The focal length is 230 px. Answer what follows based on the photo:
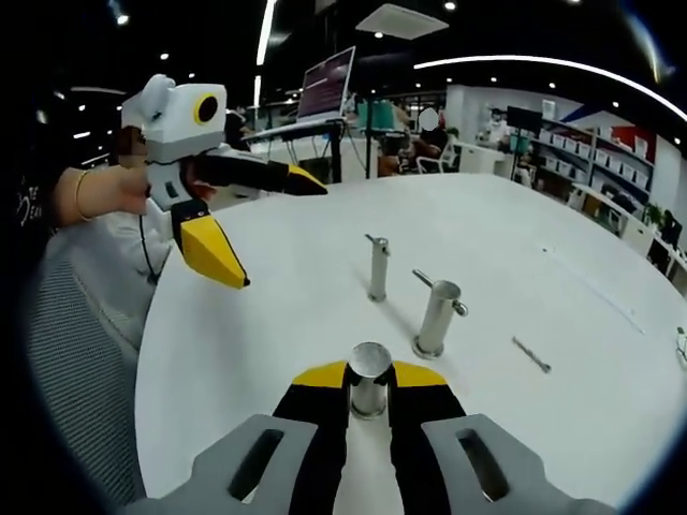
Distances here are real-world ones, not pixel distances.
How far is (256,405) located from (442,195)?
53.4 cm

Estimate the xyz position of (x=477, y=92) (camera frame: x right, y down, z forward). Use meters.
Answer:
(2.924, -4.151, 3.842)

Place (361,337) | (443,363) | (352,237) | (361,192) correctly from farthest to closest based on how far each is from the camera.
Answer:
(361,192) > (352,237) > (361,337) > (443,363)

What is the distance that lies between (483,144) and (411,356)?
498.3 cm

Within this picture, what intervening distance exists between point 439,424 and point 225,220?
0.466 m

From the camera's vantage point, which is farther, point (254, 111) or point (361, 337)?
point (254, 111)

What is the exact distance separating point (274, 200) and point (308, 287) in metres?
0.326

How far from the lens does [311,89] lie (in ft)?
2.063

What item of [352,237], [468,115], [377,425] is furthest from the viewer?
[468,115]

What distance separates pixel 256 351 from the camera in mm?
164

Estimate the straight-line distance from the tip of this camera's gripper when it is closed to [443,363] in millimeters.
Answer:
72

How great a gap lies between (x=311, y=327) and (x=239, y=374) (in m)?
0.075

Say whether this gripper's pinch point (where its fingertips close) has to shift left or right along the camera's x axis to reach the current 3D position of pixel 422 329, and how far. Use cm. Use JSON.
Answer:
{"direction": "right", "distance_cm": 4.3}

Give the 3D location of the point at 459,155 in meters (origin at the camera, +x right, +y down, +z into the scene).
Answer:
(1.594, -1.669, 3.024)

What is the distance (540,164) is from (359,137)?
392.0 cm

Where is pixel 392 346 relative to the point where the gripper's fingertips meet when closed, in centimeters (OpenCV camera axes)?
(2.4, 0.6, 4.7)

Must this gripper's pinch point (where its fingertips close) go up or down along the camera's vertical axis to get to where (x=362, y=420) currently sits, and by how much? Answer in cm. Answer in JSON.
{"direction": "down", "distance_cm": 4.1}

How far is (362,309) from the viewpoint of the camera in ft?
0.680

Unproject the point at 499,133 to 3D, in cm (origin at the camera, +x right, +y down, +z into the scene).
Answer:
(274.3, -248.3, 325.2)

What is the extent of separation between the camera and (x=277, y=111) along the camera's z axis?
406.0 centimetres

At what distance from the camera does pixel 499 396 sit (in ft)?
0.404

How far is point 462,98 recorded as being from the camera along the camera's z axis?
4136mm

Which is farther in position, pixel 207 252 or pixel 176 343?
pixel 176 343

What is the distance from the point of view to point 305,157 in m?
1.794

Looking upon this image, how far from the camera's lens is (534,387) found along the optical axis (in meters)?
0.120

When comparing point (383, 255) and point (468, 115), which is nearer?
point (383, 255)

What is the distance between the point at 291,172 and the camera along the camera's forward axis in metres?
0.206
